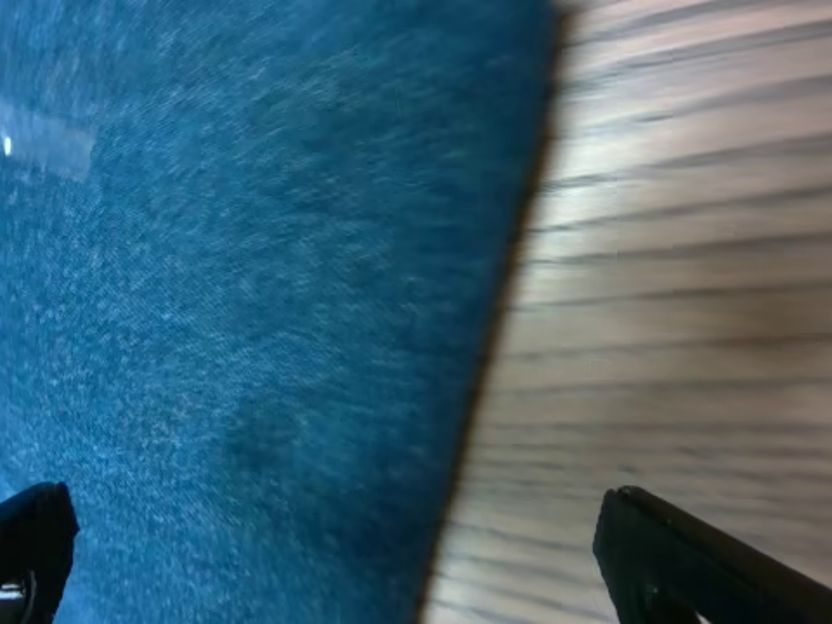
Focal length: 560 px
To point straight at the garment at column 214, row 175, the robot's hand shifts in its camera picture up.
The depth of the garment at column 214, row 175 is 11.0 cm.
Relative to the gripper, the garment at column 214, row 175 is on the left.
